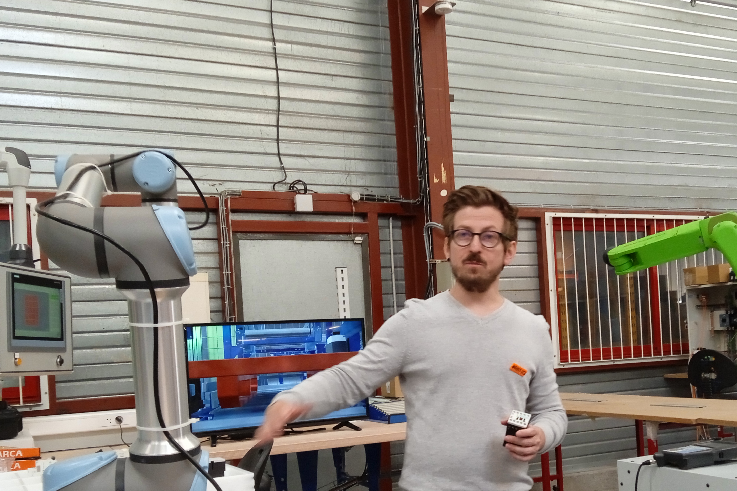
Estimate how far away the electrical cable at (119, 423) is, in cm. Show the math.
Endpoints: (119, 415), (127, 447)
Real size ≈ 14.9 cm
Size in the image = sqrt((127 - 119)^2 + (447 - 415)^2) = 33 px
Focal length ≈ 850 px
Distance = focal length * real size / size in the image = 850 * 14.9 / 33 = 383.8 cm
